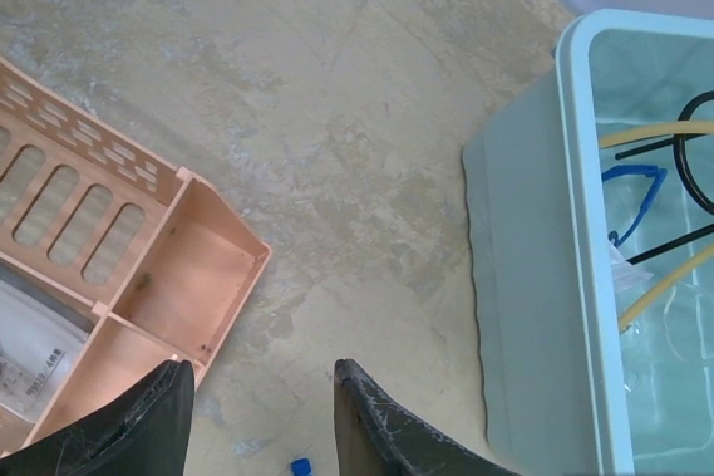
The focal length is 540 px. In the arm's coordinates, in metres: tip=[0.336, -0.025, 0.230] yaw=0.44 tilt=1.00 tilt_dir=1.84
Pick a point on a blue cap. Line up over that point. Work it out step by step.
Blue cap: pixel (303, 466)
Spot straight below the gripper: (192, 364)
Offset right in the image: about 0.074 m
Offset up in the image: about -0.068 m
Image right, in the arm's axes = (cos(yaw), sin(yaw)) = (cos(0.44), sin(0.44)) = (0.905, 0.426)
Image up, in the arm's axes = (-sin(yaw), cos(yaw)) = (-0.426, 0.905)
Move = offset right * image right + offset up * image up = 0.074 * (0.905, 0.426) + (-0.068) * (-0.426, 0.905) = (0.096, -0.030) m
Target = tip + move = (0.336, -0.025) + (0.096, -0.030) = (0.432, -0.055) m
Distance to move = sqrt(0.096^2 + (-0.030)^2) = 0.101 m
Lined up before the move (within 0.02 m)? 0.101 >= 0.02, so no
